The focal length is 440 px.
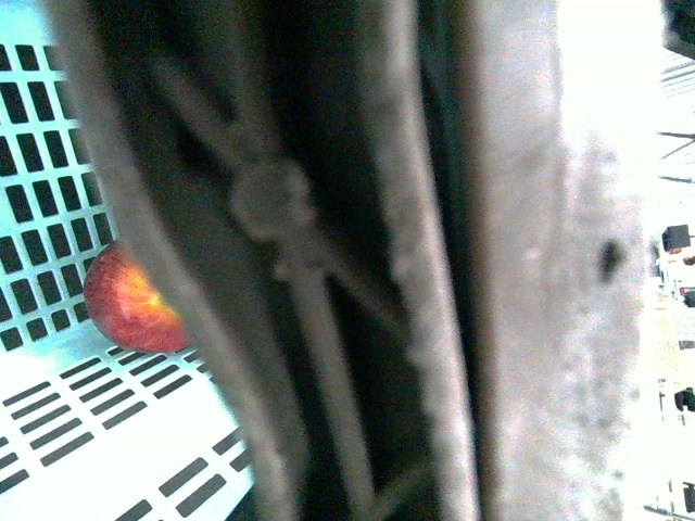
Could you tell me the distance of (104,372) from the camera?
0.799 feet

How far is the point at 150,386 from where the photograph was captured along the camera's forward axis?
0.23m

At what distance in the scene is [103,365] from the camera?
248mm

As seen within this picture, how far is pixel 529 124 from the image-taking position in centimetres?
6.0

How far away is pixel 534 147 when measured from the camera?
6.1 centimetres
